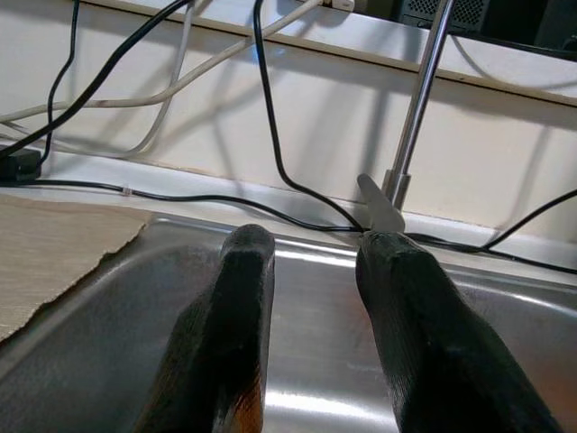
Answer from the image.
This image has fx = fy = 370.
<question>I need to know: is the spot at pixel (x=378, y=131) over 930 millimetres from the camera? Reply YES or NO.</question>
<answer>NO</answer>
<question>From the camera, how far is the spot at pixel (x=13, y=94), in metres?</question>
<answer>0.411</answer>
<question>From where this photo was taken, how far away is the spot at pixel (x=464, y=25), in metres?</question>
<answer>0.477</answer>
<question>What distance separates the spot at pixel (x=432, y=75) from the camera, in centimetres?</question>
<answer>35.7</answer>
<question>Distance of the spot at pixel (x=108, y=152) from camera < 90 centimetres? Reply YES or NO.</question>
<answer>YES</answer>
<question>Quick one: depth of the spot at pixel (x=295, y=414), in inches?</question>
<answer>14.5</answer>
